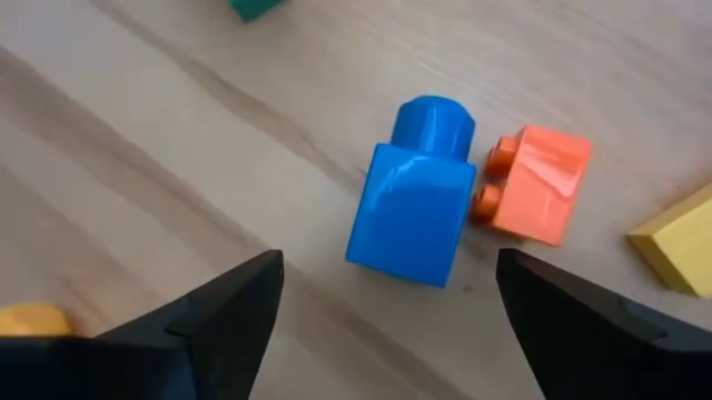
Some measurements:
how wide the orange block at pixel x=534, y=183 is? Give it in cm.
about 3.2 cm
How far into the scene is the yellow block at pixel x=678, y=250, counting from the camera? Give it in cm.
about 11.2 cm
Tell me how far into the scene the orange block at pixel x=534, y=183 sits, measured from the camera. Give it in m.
about 0.105 m
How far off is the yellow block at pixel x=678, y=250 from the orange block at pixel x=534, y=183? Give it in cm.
about 5.3 cm
